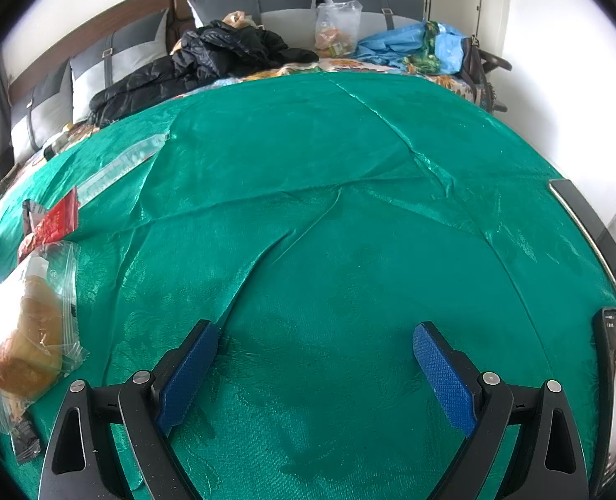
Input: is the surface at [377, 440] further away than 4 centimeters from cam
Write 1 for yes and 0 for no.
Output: 1
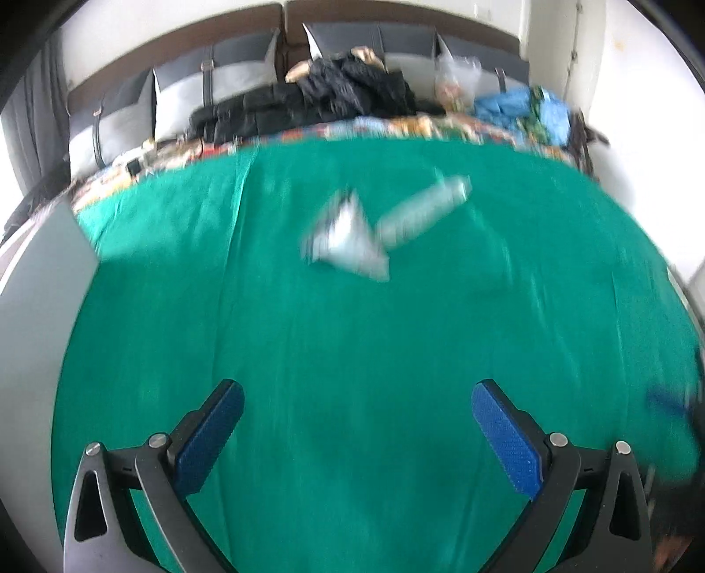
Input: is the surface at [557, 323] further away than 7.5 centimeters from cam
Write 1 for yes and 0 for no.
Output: 1
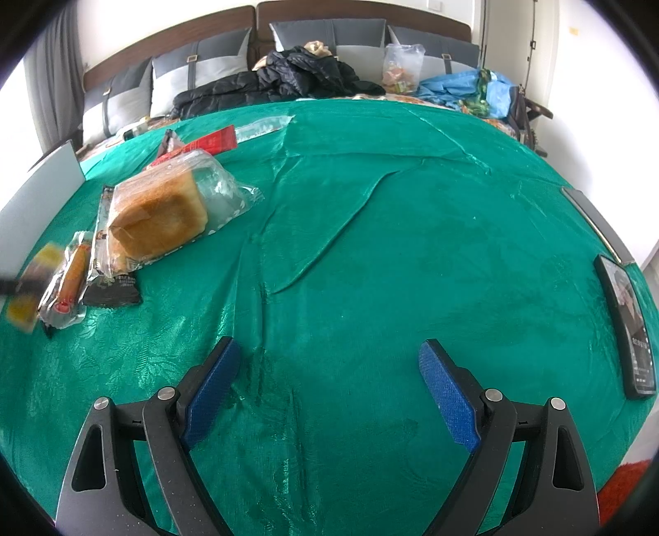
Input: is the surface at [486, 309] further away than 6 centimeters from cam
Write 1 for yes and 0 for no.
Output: 1
